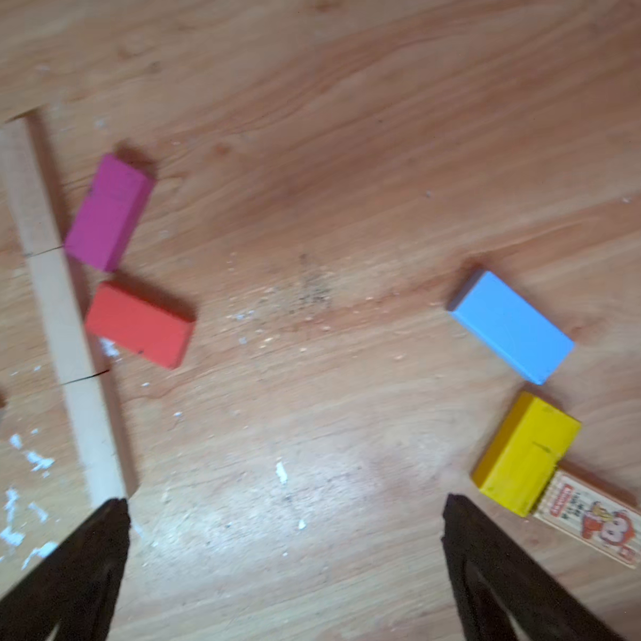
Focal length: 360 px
Suppose the picture is mirrored left-to-right. Is the magenta block seen at (103, 225) then to the right or left of the light blue block seen at (488, 308)? Right.
Trimming the picture strip by strip from its top, does the red block seen at (143, 328) survive longer than the magenta block seen at (103, 225)? Yes.
Scanning this image left to right, as in English, would you reach the red block seen at (143, 328) before or after the centre? Before.
If the gripper's lateral error is its position minus the magenta block seen at (103, 225)'s, with leftward positive in the camera view, is that error positive or negative? Negative.
